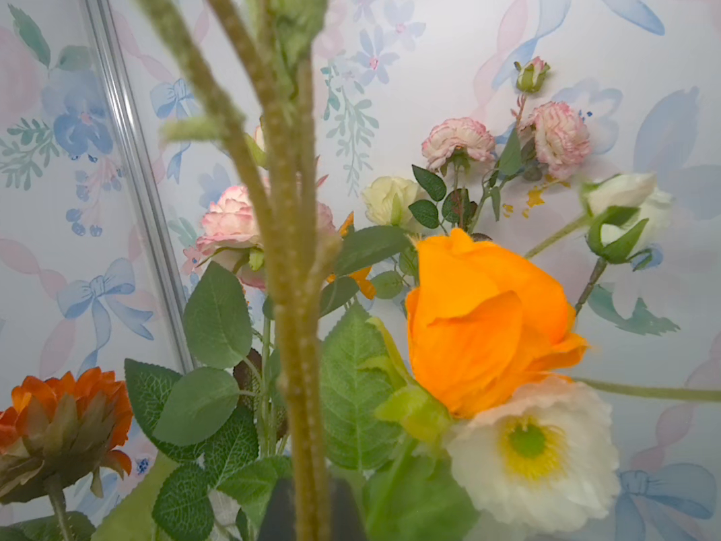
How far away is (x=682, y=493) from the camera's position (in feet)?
1.846

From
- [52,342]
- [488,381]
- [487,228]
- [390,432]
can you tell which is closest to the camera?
[488,381]

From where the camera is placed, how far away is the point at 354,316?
0.194m

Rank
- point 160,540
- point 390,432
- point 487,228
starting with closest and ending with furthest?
1. point 390,432
2. point 160,540
3. point 487,228

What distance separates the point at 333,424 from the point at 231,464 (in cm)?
6.1

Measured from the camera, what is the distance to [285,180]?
0.066 metres

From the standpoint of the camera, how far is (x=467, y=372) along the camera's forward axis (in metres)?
0.158

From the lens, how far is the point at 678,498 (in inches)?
22.26

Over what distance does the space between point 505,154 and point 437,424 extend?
36.9 centimetres

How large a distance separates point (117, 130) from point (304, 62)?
32.35 inches

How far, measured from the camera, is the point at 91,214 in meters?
0.698

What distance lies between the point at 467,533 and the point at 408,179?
465 millimetres

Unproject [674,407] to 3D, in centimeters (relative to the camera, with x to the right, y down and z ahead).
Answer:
(33.6, 13.8, 54.2)

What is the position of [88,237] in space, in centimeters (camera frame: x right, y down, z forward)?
(-44.6, -5.1, 69.3)

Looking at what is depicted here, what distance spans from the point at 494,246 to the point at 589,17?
43.3cm

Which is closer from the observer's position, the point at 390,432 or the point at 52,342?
the point at 390,432

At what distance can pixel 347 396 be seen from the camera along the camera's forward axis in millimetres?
184

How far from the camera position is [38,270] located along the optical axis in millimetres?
618

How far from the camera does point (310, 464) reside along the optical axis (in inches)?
2.91

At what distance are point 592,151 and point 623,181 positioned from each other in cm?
37.8

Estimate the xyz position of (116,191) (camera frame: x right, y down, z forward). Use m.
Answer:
(-0.430, -0.132, 0.746)

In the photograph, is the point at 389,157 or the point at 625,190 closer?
the point at 625,190

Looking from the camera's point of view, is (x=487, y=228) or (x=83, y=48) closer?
(x=487, y=228)
